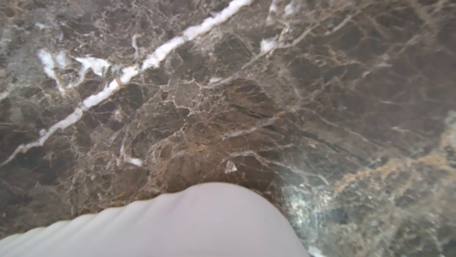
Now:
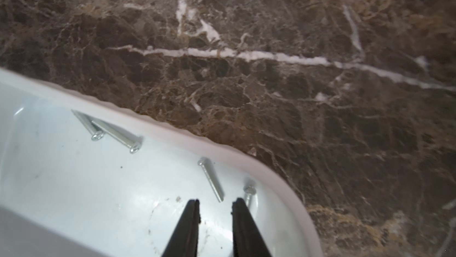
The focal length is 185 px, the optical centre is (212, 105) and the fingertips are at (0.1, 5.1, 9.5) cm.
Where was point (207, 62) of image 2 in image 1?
[113, 101]
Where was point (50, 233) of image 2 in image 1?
out of view
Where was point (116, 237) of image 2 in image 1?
out of view
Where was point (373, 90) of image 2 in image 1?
out of view
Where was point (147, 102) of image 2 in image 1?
[78, 196]
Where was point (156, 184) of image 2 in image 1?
out of view
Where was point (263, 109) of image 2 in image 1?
[211, 109]
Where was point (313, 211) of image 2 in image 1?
[345, 186]
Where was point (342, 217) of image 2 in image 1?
[385, 169]
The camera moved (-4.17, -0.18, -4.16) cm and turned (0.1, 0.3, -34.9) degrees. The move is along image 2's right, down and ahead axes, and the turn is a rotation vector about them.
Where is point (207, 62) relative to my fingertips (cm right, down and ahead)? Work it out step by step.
Match in image 1: (113, 101)
Lens distortion: small
Without the rotation = (113, 101) rotated by (-0.1, -0.3, 34.9) degrees = (132, 45)
Shift in x = 132 − 207 = -75 px
Pixels from centre = 132 − 212 = -80 px
Depth = (focal length × move right − pixels from centre × move ahead) / shift = (185 × (-4.17) − (-80) × (-4.16)) / (-75) = (-771.45 − 332.8) / (-75) = -1104.25 / (-75) = 14.7 cm
Right of the camera ≈ -0.4 cm
Down from the camera ≈ -3.2 cm
Offset = (right, down, depth) − fingertips = (-0.4, -3.2, 14.7) − (0.1, 5.1, 9.5) = (-0.5, -8.3, 5.2) cm
Between the fingers? no
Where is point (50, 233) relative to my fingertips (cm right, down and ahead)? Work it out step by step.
Match in image 1: out of view, so can't triangulate
Depth by eye ≈ 15.7 cm
Right of the camera ≈ -13.8 cm
Down from the camera ≈ 10.1 cm
Offset = (right, down, depth) − fingertips = (-13.8, 10.1, 15.7) − (0.1, 5.1, 9.5) = (-13.9, 5.0, 6.2) cm
Between the fingers? no
